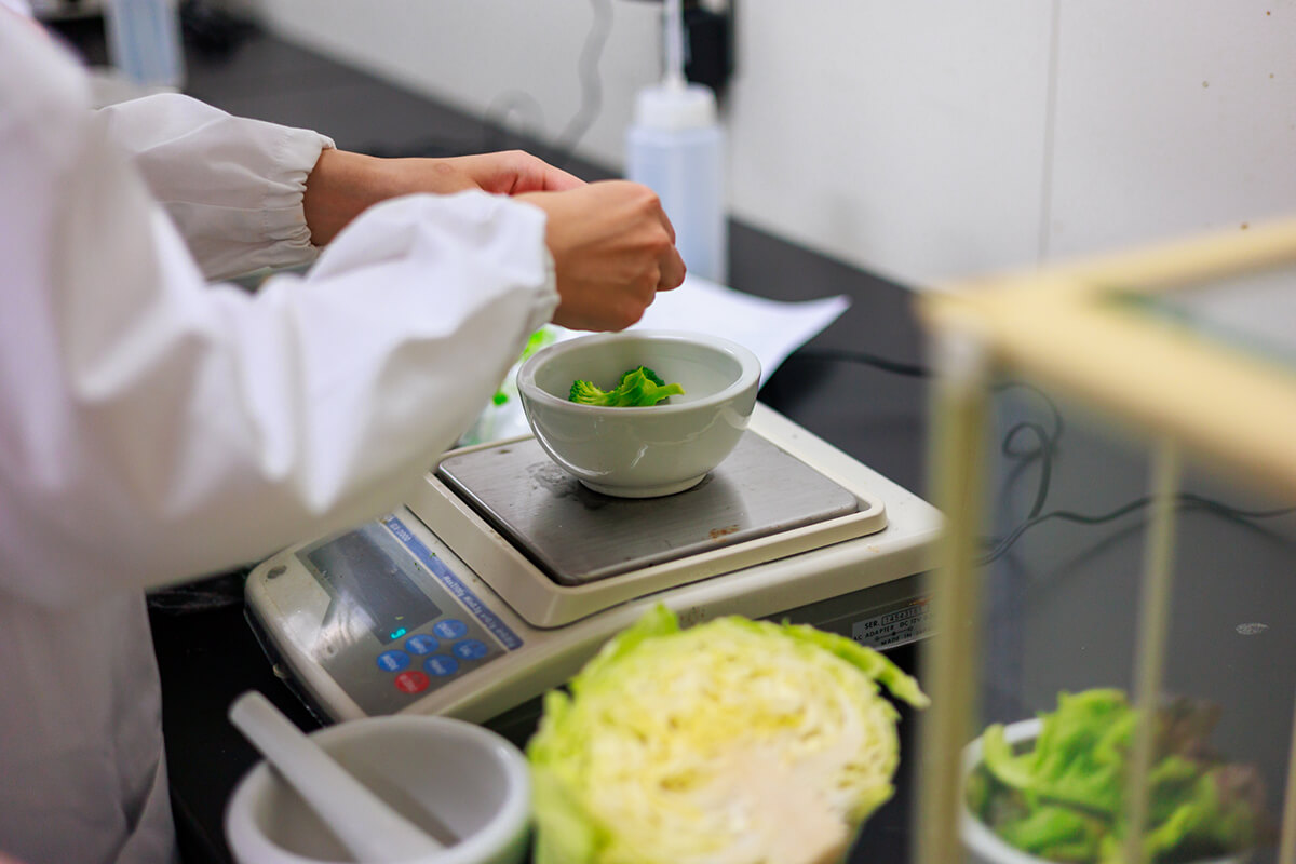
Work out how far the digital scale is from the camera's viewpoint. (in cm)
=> Close to 88.7 cm.
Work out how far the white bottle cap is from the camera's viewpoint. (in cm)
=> Close to 135.4 cm.
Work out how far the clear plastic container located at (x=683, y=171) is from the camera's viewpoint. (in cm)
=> Close to 138.0 cm.
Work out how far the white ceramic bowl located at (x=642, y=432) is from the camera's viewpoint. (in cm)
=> Close to 90.5 cm.
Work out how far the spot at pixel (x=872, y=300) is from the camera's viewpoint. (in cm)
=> Close to 138.9 cm.
